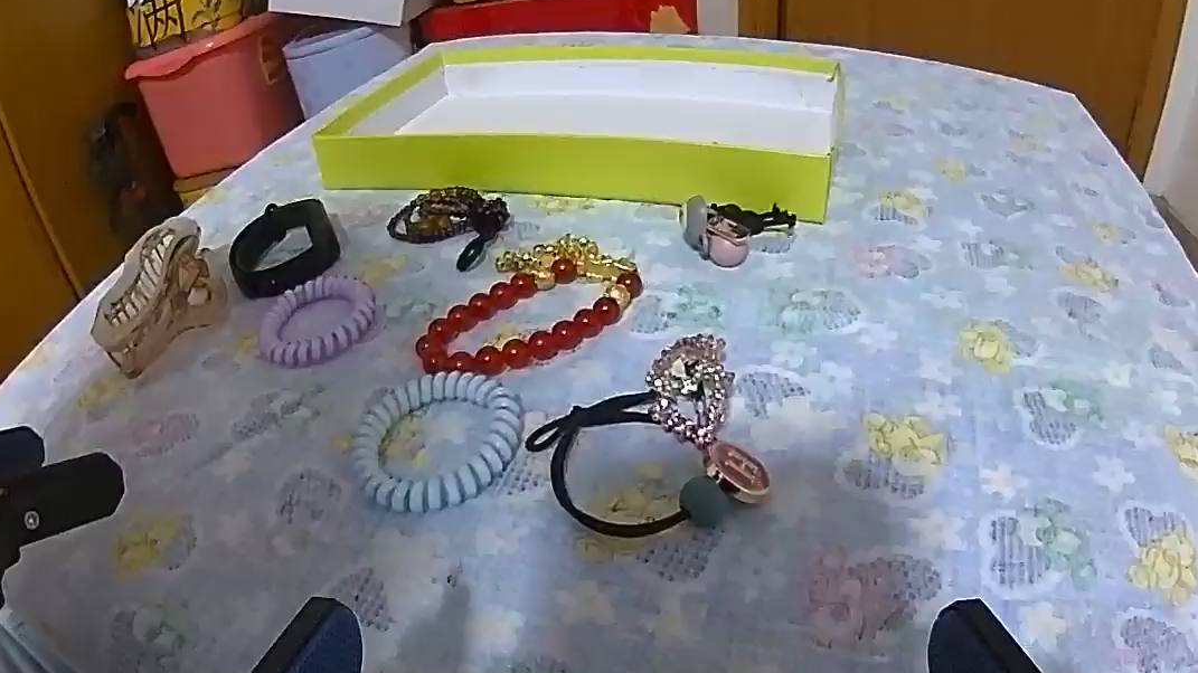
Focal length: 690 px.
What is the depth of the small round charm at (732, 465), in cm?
18.4
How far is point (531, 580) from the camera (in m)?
0.171
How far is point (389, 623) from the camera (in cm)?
16.2
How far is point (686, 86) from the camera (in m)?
0.399
